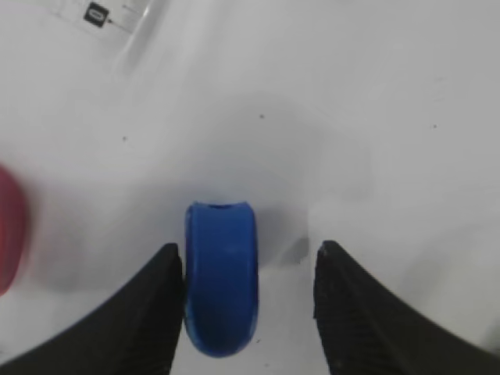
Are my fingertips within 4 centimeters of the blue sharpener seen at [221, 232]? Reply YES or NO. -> YES
